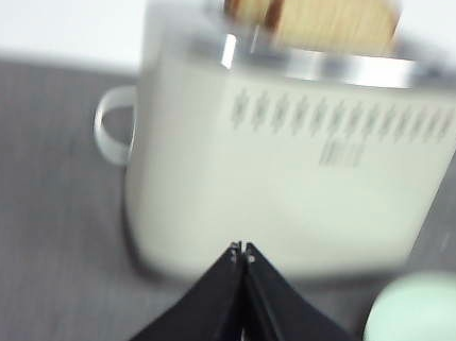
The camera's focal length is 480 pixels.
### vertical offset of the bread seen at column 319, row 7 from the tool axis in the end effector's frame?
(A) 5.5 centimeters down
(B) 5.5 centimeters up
(B) 5.5 centimeters up

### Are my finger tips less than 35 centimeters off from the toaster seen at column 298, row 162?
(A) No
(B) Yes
(B) Yes

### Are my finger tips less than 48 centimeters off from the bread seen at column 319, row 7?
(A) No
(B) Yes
(B) Yes

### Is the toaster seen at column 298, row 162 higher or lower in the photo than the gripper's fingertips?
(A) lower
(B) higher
(B) higher

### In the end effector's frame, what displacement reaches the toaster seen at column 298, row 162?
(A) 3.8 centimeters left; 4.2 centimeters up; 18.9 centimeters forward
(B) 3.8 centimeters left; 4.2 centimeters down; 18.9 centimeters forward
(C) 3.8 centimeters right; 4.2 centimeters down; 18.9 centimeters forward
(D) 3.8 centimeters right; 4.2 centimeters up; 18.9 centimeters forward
(C) 3.8 centimeters right; 4.2 centimeters down; 18.9 centimeters forward

